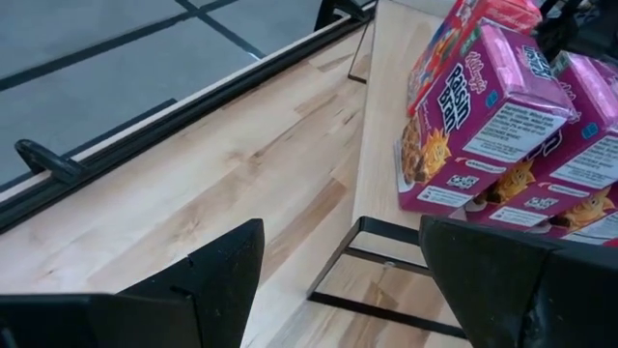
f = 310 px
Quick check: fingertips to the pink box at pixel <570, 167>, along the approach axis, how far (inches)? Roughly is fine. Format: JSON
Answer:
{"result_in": 3}
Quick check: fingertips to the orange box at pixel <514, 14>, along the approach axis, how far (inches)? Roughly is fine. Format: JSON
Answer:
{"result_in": 5}
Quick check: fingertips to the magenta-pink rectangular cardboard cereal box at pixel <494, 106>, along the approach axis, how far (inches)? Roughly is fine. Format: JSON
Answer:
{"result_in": 3}
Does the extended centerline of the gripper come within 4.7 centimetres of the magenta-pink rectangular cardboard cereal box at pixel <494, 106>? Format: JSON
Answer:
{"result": false}
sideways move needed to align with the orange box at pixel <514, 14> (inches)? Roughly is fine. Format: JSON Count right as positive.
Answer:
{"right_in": 5}
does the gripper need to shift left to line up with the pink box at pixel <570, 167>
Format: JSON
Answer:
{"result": false}
